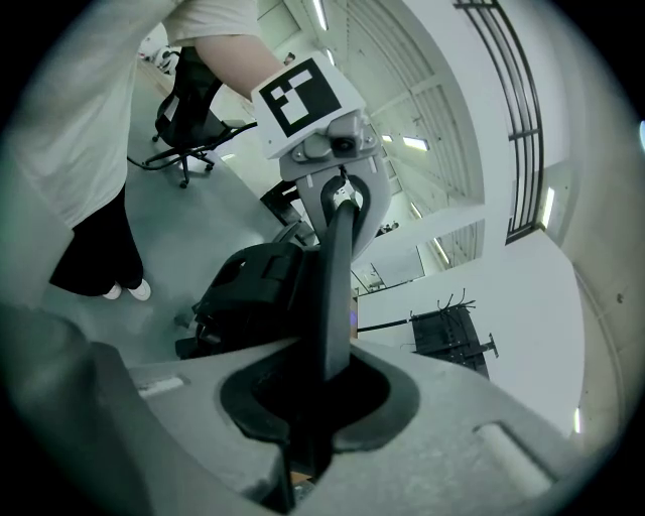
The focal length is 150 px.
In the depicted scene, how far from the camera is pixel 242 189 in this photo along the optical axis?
136.6cm

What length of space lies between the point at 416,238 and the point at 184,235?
2.258 metres

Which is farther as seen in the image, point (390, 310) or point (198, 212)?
point (390, 310)

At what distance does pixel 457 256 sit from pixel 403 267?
5.873 ft

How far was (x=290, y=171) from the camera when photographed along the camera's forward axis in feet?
0.502

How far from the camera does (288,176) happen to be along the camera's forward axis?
0.156 metres

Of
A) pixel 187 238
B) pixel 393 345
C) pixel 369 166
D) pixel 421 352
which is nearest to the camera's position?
pixel 369 166

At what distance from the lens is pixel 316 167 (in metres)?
0.146

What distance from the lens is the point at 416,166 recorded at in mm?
3379

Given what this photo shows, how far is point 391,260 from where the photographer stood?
264.7cm

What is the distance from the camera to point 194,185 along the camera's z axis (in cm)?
94.2

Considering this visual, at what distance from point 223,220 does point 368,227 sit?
4.221ft

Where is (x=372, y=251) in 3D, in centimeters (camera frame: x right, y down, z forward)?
(65.0, -7.5, 201.5)

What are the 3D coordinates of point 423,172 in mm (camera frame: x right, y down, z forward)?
(2444, -2076, 3080)

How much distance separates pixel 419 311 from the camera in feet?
6.047

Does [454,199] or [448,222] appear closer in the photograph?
[448,222]

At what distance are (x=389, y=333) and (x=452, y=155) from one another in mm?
2800
